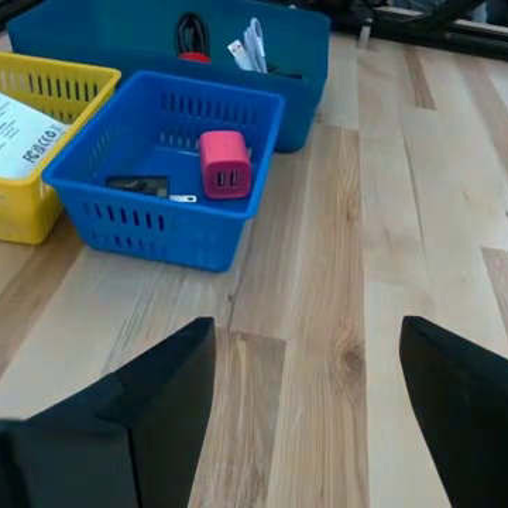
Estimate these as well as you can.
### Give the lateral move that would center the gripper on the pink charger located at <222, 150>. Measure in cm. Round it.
4 to the left

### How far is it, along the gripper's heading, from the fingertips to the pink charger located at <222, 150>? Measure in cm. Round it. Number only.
22

